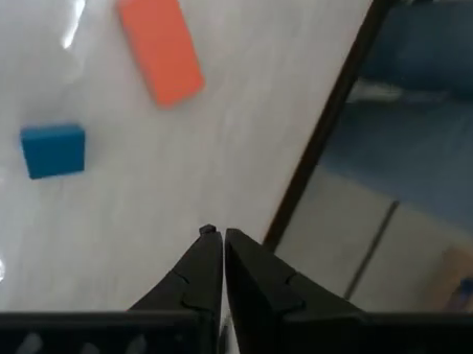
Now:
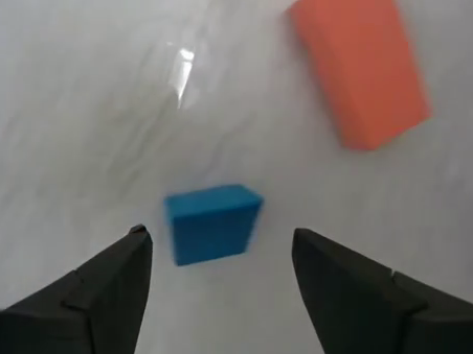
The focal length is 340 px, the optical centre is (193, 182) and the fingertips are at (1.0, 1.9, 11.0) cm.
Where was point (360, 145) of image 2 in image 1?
[160, 101]
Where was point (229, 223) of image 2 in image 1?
[67, 148]
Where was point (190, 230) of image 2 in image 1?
[37, 152]
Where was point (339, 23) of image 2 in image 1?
[145, 18]
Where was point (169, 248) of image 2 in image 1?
[25, 165]
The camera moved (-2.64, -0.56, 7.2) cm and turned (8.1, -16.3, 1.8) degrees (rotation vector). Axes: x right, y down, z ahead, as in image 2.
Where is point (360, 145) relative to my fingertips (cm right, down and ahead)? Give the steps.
In image 1: (160, 101)
Lens distortion: small
With the camera's turn undone = (160, 101) rotated by (-8.1, 16.3, -1.8) degrees = (256, 150)
Shift in x = 256 - 360 = -104 px
Pixels from centre = 256 - 193 = 63 px
Depth = (focal length · move right - pixels from centre · move ahead) / shift = (340 · (-2.64) - 63 · 7.2) / (-104) = (-897.6 - 453.6) / (-104) = -1351.2 / (-104) = 13.0 cm
Right of the camera = (x - centre x) · depth / focal length = (360 - 193) · 13.0 / 340 = 6.4 cm
Down from the camera = (y - centre y) · depth / focal length = (145 - 182) · 13.0 / 340 = -1.4 cm
From the fingertips = (right, down, depth) - fingertips = (6.4, -1.4, 13.0) - (1.0, 1.9, 11.0) = (5.4, -3.3, 2.0) cm
Is that point where the fingertips would close? no
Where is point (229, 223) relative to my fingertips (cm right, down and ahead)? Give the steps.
In image 1: (67, 148)
Lens distortion: small
With the camera's turn undone = (67, 148) rotated by (-8.1, 16.3, -1.8) degrees = (169, 199)
Shift in x = 169 - 229 = -60 px
Pixels from centre = 169 - 193 = -24 px
Depth = (focal length · move right - pixels from centre · move ahead) / shift = (340 · (-2.64) - (-24) · 7.2) / (-60) = (-897.6 - (-172.8)) / (-60) = -724.8 / (-60) = 12.1 cm
Right of the camera = (x - centre x) · depth / focal length = (229 - 193) · 12.1 / 340 = 1.3 cm
Down from the camera = (y - centre y) · depth / focal length = (223 - 182) · 12.1 / 340 = 1.5 cm
From the fingertips = (right, down, depth) - fingertips = (1.3, 1.5, 12.1) - (1.0, 1.9, 11.0) = (0.3, -0.4, 1.1) cm
Is that point where the fingertips would close? maybe
